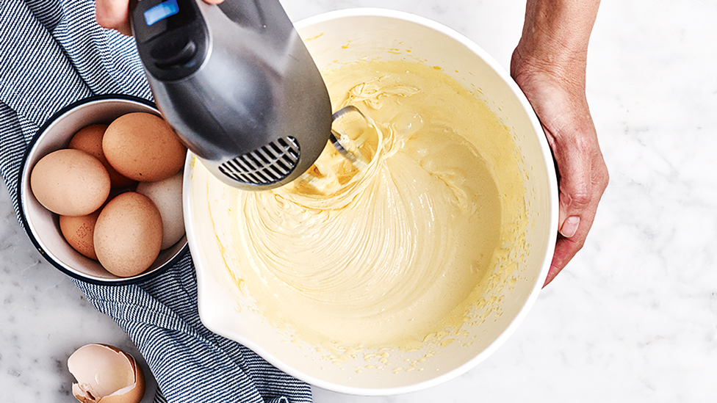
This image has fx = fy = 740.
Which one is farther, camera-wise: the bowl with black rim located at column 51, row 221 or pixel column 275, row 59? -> bowl with black rim located at column 51, row 221
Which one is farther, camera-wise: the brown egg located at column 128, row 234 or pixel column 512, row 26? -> pixel column 512, row 26
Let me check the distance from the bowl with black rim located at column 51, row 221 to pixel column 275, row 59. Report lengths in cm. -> 25.8
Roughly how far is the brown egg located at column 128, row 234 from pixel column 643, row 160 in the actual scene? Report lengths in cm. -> 38.2
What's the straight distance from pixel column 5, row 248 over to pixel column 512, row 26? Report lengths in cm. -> 42.0
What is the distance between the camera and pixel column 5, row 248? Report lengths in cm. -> 56.1
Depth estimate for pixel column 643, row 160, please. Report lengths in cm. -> 56.6
